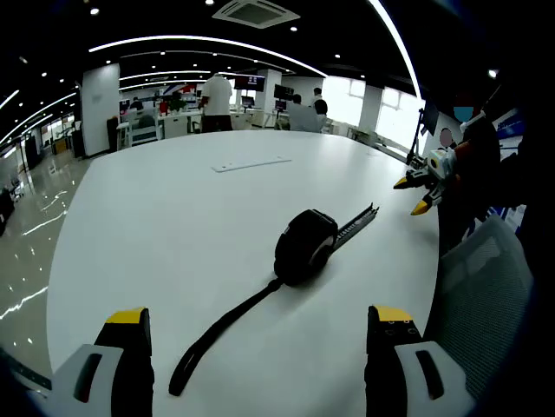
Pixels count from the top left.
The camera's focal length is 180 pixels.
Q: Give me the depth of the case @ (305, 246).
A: 0.198 metres
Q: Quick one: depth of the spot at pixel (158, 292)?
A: 0.191 metres
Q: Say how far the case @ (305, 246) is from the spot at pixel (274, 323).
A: 0.094 metres
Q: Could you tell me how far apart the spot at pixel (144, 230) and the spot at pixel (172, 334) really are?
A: 0.200 metres
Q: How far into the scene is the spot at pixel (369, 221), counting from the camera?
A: 0.361 metres
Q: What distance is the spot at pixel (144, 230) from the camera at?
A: 0.275 metres
